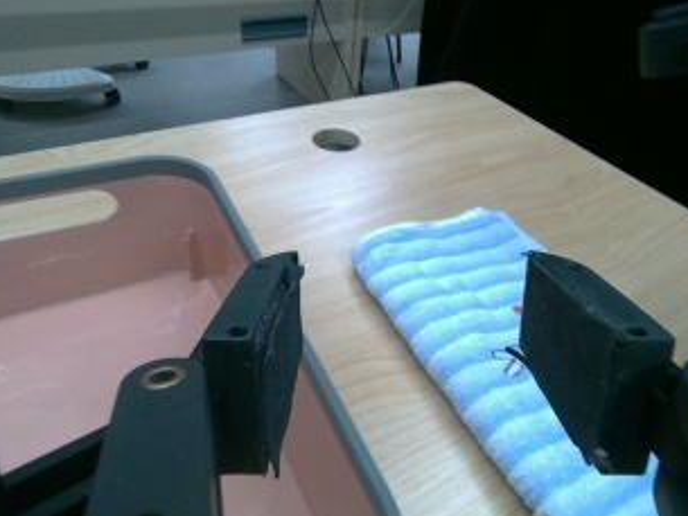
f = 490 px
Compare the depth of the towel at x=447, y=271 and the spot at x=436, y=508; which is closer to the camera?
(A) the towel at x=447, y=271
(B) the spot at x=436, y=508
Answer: (B)
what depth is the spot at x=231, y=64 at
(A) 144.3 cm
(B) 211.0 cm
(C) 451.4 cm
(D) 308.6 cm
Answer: (B)
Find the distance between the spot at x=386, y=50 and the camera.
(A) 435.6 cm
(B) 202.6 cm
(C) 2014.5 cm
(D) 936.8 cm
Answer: (B)
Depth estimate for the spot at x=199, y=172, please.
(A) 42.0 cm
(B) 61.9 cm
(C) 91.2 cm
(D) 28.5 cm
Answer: (D)
